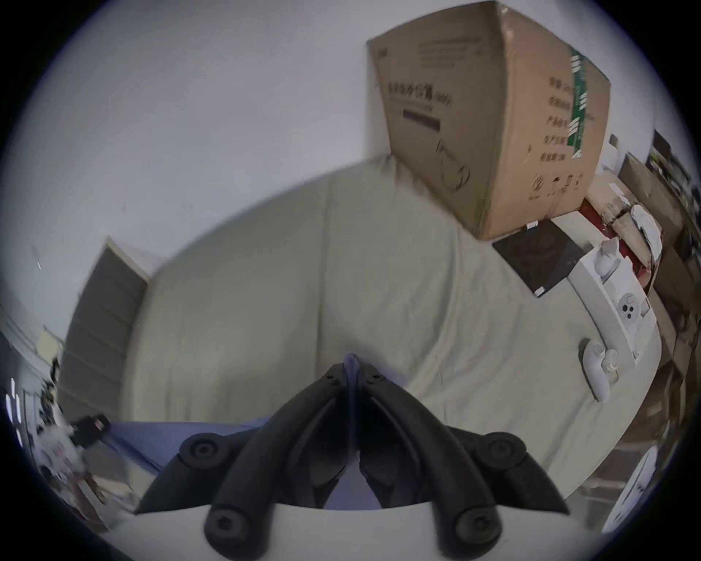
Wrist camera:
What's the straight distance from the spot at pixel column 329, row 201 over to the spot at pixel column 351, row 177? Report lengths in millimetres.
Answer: Roughly 156 mm.
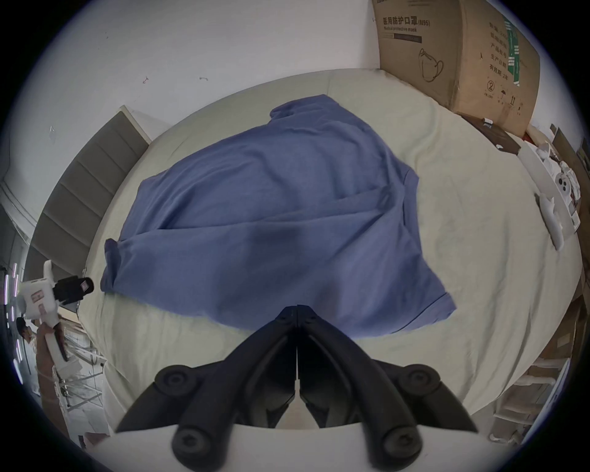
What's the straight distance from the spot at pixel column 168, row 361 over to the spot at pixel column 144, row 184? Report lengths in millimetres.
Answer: Roughly 531 mm.
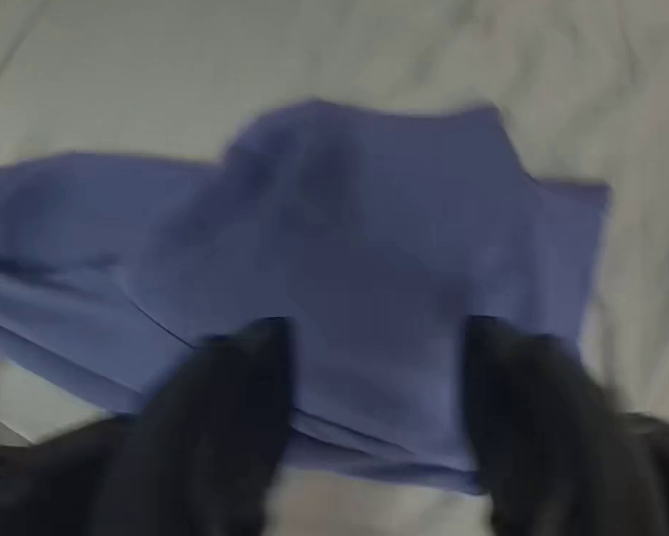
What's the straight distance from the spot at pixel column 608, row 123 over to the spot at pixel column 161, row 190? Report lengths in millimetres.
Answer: Roughly 293 mm.
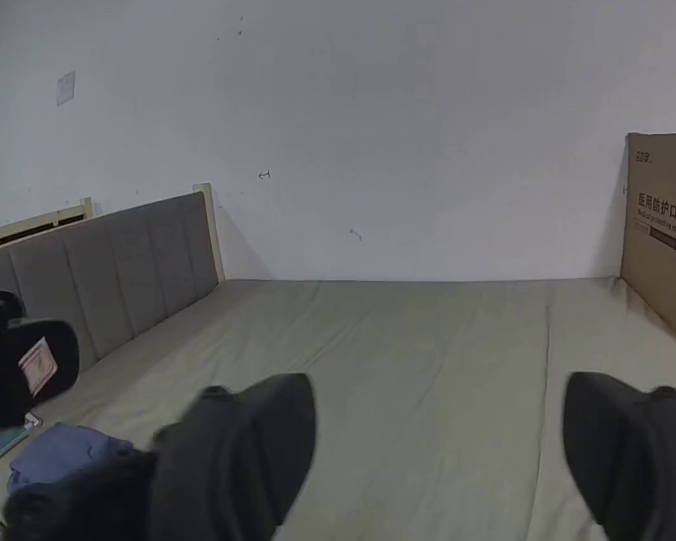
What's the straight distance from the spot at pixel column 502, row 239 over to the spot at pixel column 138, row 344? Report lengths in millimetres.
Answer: Roughly 1160 mm.
